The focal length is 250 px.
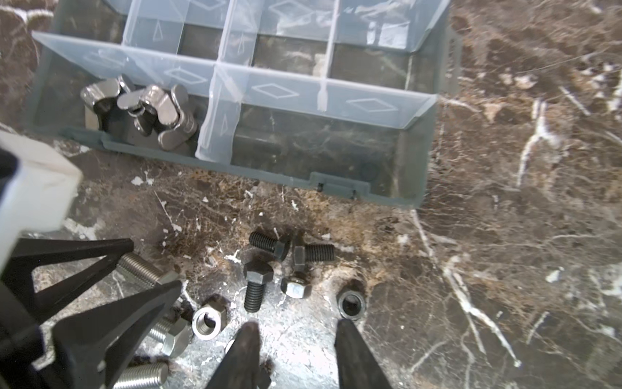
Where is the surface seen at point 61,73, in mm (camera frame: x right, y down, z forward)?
(-207, -94, 192)

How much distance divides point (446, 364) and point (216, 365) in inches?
7.17

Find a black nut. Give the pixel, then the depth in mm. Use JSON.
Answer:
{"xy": [351, 304], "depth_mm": 197}

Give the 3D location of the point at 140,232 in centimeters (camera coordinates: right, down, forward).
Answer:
(-15.3, 3.2, 21.3)

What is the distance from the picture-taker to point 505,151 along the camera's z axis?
21.2cm

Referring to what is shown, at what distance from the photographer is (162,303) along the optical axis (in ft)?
0.541

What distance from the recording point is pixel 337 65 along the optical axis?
8.73 inches

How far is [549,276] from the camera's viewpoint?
0.658 ft

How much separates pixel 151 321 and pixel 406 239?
196 millimetres

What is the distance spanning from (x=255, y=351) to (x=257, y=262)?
0.120 m

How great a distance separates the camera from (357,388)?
6.7cm

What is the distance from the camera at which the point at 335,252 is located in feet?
0.677

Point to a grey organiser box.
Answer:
(365, 188)

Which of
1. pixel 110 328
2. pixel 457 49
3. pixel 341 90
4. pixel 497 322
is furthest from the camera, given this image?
pixel 457 49

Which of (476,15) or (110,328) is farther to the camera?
(476,15)

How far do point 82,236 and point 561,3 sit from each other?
464 millimetres

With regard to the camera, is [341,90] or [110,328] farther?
[341,90]

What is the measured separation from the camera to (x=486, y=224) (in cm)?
20.6

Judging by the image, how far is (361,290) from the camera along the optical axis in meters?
0.203
